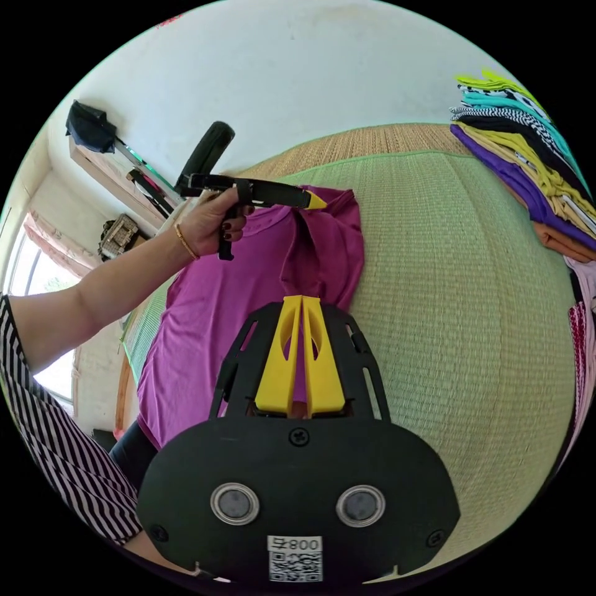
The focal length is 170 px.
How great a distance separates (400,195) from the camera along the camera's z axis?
0.238 metres

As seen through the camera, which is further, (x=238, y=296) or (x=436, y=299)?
(x=238, y=296)

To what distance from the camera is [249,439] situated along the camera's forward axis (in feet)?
0.139

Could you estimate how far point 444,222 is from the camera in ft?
0.595

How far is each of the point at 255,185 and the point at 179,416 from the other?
1.465 feet

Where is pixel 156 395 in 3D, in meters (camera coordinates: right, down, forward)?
(-0.379, 0.247, 0.320)

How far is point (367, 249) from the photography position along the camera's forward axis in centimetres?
23.0

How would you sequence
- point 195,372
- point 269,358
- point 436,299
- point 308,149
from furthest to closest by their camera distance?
point 308,149 → point 195,372 → point 436,299 → point 269,358

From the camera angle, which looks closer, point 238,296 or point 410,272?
point 410,272

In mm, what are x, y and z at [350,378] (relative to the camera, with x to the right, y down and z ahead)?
(21, 32, 68)

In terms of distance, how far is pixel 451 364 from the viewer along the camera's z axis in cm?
12.7

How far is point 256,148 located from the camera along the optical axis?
61.1cm

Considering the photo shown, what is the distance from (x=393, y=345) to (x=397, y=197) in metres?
0.247

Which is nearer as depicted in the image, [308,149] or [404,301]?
[404,301]

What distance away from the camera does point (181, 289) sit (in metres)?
0.480

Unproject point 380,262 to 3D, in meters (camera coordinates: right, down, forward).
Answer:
(0.106, -0.052, 0.212)

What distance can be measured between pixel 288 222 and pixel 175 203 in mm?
1355

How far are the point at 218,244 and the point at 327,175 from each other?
321mm

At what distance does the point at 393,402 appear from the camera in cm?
14.3

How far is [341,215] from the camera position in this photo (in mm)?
270

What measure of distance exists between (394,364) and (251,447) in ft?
0.541

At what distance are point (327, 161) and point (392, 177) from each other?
227mm

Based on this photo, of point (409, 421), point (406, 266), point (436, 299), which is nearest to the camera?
point (409, 421)
